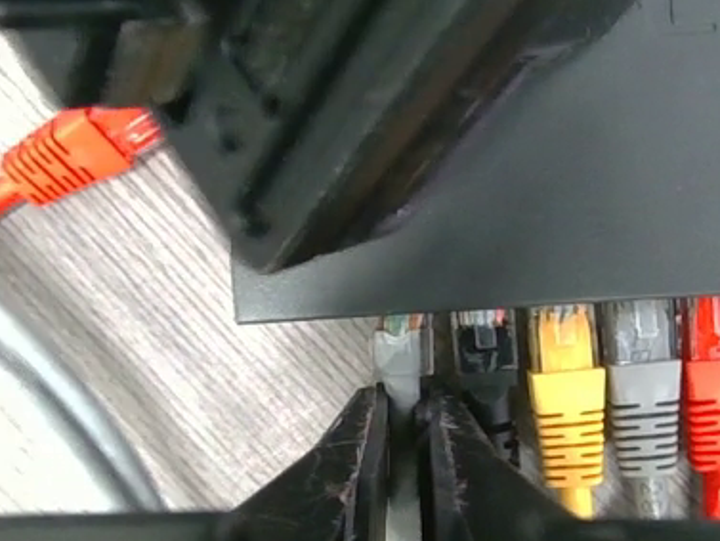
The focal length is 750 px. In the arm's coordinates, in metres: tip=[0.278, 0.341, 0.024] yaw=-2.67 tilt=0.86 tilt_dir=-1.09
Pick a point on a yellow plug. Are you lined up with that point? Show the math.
Yellow plug: at (566, 379)
Where the gripper would land if it went straight down: (409, 410)
Error right in the picture ≈ 0.029 m
Error up in the picture ≈ 0.008 m
Picture right, in the arm's axes = (cos(yaw), sin(yaw)) = (cos(-2.67), sin(-2.67)) = (-0.891, -0.454)
Picture up, in the arm's axes = (-sin(yaw), cos(yaw)) = (0.454, -0.891)
Move = error right · picture right + error up · picture up = 0.029 · (-0.891, -0.454) + 0.008 · (0.454, -0.891) = (-0.022, -0.020) m
Target = tip + move = (0.278, 0.341) + (-0.022, -0.020) = (0.256, 0.321) m
Length of the move = √((-0.022)² + (-0.020)²) = 0.030 m
Lined up (within 0.02 m)? 0.030 ≥ 0.02, so no
